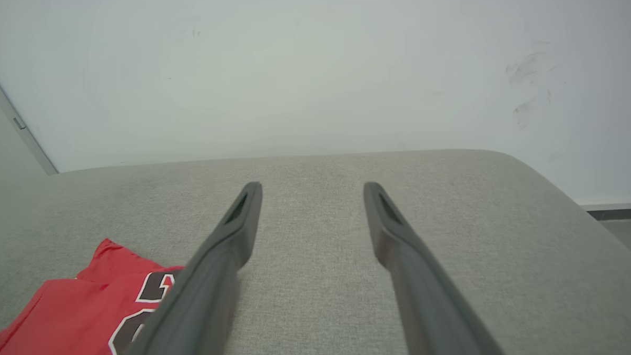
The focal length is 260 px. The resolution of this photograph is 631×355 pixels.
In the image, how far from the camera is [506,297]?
24.2cm

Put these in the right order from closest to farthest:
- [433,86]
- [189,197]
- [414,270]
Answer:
[414,270]
[189,197]
[433,86]

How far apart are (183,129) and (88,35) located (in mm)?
315

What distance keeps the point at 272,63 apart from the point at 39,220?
53.8cm

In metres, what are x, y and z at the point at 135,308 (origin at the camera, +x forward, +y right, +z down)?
(0.227, -0.164, 0.120)

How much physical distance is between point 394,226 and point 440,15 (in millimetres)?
620

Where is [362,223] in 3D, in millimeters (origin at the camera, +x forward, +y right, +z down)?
(332, 59, 58)

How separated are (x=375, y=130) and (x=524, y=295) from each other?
1.608ft

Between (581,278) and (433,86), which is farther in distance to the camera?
(433,86)

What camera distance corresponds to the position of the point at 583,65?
1.829 feet

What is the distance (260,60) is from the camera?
604 millimetres

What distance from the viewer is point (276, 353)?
0.218m

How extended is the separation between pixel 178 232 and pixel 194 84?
0.449 metres

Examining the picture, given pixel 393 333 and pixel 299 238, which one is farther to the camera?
pixel 299 238

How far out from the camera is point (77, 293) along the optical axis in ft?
0.863

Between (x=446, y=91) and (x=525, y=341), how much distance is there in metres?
0.541

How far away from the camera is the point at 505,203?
35.4cm

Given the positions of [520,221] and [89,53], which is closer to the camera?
[520,221]

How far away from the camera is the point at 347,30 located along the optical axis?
0.560 metres

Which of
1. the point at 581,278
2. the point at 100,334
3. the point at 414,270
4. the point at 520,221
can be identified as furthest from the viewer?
the point at 520,221

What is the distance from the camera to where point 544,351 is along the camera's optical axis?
205 millimetres

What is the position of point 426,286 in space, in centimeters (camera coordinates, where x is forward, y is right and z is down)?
(6.7, 2.8, 2.8)

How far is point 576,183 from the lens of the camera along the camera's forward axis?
0.705 meters
